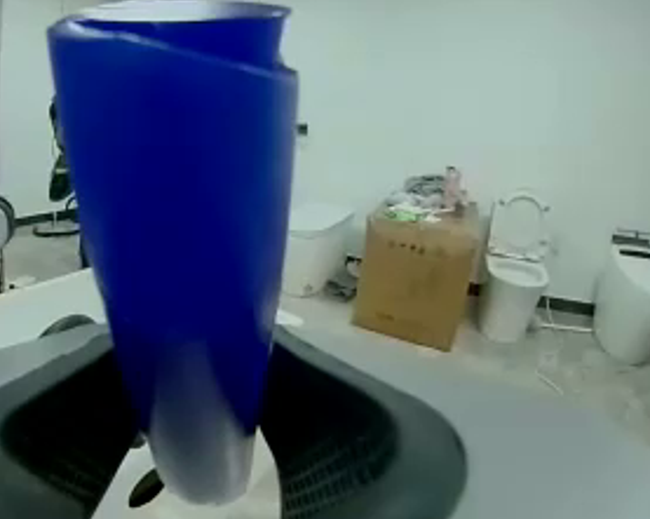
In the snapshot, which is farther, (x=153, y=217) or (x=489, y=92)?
(x=489, y=92)

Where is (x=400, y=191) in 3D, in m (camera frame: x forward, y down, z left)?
(2.419, -0.433, -0.507)

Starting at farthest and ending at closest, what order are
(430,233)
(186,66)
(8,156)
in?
(8,156)
(430,233)
(186,66)

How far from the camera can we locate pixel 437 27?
7.016ft

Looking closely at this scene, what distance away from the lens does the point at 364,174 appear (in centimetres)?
266.8

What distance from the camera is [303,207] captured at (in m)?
2.60

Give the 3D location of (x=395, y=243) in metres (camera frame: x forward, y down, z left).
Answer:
(1.903, -0.078, -0.358)

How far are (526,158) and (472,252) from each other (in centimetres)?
96.8

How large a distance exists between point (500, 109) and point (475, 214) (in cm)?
72.5

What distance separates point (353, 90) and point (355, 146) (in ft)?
1.38

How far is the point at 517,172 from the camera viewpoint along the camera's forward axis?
7.617 ft

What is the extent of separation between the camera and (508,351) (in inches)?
81.22

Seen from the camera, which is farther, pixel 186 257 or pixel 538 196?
pixel 538 196

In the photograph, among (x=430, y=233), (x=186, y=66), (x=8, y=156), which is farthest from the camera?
(x=8, y=156)

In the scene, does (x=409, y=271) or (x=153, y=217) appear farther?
(x=409, y=271)

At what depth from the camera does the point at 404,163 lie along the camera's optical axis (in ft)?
8.36

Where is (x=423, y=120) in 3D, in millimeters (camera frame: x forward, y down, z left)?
(2402, -910, -718)

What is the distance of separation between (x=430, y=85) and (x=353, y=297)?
150.6 centimetres

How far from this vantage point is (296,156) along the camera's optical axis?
279.6 cm

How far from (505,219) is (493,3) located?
137.1 centimetres

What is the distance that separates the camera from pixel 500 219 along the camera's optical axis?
2.20 m

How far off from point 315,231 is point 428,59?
55.21 inches

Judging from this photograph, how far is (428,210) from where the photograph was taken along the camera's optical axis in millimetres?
2132
